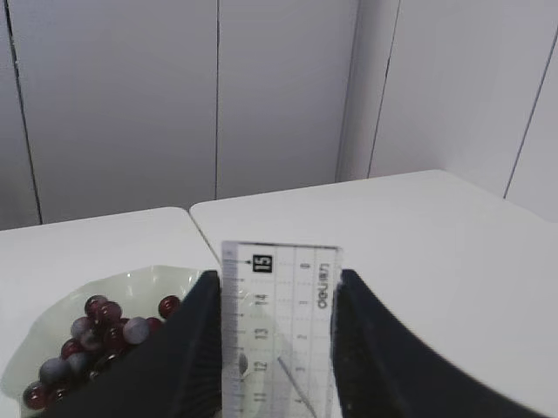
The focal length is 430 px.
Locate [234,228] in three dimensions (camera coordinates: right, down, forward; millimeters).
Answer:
(-73, 58, 677)

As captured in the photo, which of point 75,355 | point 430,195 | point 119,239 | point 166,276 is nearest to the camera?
point 75,355

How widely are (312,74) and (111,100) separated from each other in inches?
20.76

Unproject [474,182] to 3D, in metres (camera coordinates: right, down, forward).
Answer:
(0.422, -0.021, 0.940)

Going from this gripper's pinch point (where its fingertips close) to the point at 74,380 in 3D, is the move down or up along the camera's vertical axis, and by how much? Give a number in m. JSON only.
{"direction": "down", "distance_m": 0.111}

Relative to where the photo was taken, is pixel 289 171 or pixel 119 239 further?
pixel 289 171

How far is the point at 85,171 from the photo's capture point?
38.81 inches

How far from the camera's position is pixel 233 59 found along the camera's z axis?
104.5cm

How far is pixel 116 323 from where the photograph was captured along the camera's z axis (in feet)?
1.065

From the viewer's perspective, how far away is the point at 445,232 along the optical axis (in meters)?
0.717

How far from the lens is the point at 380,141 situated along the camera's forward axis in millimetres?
1204

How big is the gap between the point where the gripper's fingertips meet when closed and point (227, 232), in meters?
0.550

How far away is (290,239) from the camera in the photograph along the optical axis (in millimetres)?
657

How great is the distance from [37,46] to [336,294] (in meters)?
0.948

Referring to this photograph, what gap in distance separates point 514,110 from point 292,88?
545 millimetres

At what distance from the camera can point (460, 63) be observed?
36.83 inches

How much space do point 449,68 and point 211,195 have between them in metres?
0.664

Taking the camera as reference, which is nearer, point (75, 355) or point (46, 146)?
point (75, 355)

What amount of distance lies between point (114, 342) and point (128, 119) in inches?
29.76

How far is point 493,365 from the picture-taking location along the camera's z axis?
45.3 cm

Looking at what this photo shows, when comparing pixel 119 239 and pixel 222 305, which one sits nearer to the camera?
pixel 222 305

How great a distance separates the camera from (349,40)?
119.3 cm

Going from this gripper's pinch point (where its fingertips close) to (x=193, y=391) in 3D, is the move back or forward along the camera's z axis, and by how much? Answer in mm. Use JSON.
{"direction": "back", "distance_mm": 47}

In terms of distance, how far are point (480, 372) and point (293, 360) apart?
0.412m

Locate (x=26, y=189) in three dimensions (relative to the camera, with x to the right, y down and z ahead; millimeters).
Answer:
(-558, -6, 947)

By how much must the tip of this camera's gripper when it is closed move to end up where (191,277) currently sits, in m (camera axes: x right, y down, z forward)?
(-0.097, 0.068, 0.349)

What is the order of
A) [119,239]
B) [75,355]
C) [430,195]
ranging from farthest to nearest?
[430,195], [119,239], [75,355]
